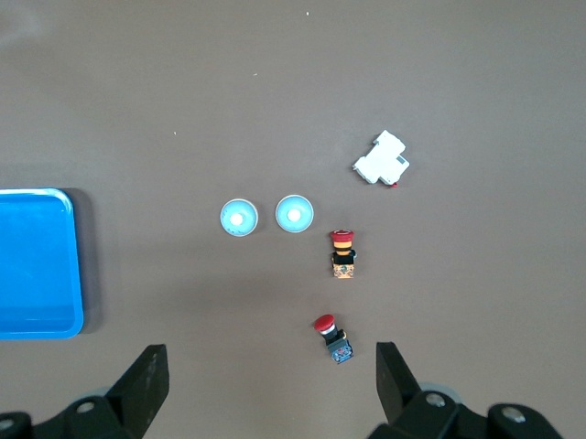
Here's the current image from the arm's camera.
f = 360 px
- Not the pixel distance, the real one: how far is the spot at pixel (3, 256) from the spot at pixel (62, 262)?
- 0.109 m
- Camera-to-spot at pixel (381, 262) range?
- 0.610 m
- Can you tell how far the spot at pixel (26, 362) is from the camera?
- 0.656 m
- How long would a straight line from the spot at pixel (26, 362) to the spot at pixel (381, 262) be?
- 0.681 m
